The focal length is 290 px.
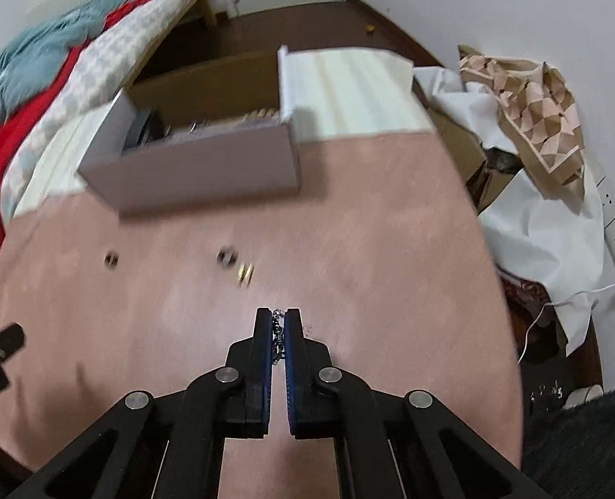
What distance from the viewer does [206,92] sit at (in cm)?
25.1

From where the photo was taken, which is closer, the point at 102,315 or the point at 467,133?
the point at 102,315

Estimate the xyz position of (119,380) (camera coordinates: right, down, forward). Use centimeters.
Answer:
(-13.4, 9.8, 16.5)

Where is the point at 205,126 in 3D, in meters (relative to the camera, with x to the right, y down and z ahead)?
(-0.106, -0.131, 0.277)

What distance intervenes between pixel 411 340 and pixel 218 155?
17.6 cm

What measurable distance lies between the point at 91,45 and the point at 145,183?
78.4 centimetres

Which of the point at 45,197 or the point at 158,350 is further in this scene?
the point at 45,197

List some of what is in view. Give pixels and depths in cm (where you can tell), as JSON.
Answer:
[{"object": "pink table", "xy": [374, 252], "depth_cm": 19.8}, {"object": "open white box", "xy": [194, 167], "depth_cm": 19.4}, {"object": "silver chain", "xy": [277, 337]}]

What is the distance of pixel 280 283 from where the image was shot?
19.3 centimetres

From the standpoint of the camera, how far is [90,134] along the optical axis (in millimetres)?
318

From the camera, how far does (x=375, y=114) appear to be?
0.267 meters

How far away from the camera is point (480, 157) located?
545 millimetres

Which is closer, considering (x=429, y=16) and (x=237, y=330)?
(x=237, y=330)

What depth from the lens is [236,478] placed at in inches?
5.25

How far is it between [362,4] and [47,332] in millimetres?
2297

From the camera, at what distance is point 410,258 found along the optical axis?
0.634 feet

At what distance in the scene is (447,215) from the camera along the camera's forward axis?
8.15 inches

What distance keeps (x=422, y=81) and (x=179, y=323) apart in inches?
35.67
